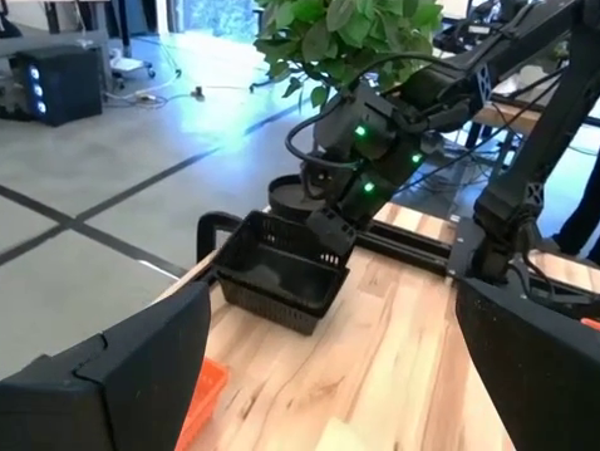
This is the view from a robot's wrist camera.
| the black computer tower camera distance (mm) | 2955 |
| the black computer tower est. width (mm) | 525 |
